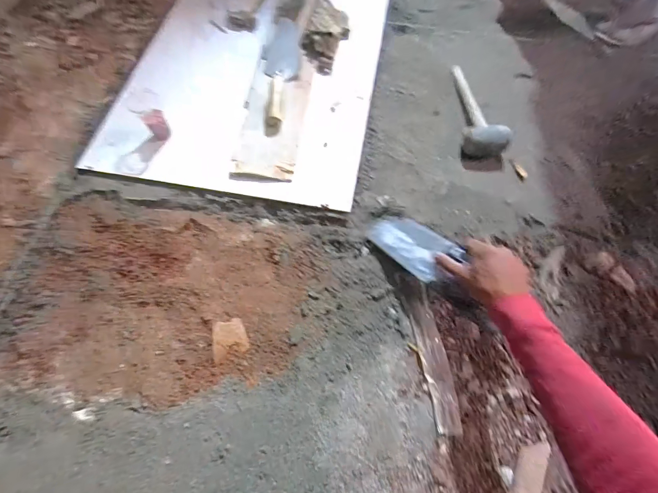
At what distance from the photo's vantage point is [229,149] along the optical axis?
717 mm

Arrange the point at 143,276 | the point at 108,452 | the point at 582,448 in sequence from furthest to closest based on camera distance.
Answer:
the point at 143,276
the point at 108,452
the point at 582,448

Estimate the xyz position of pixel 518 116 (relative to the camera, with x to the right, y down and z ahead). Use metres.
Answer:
(0.471, -0.323, 0.803)

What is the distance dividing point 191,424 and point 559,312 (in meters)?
0.686

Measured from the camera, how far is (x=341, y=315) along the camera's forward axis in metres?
0.597

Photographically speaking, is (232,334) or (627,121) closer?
(232,334)

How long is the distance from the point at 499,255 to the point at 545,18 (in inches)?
41.06

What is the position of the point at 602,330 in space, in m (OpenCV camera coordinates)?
(0.501, 0.153, 0.592)

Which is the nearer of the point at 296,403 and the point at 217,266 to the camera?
the point at 296,403

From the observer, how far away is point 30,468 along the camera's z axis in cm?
48.7

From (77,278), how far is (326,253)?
0.492 m

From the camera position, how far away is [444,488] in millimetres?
506

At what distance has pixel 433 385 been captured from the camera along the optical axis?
553 millimetres

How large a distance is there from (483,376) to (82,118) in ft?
3.374

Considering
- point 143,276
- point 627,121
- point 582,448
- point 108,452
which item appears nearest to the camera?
point 582,448

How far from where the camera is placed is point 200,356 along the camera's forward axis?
0.572 m

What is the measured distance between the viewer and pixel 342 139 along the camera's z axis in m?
0.738

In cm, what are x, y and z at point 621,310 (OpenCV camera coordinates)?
(55.5, 12.1, 61.4)

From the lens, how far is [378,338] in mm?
583

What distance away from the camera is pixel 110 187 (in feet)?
2.292

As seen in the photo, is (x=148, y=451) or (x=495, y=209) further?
(x=495, y=209)

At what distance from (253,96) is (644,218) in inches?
34.46

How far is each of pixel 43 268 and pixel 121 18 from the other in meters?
0.776
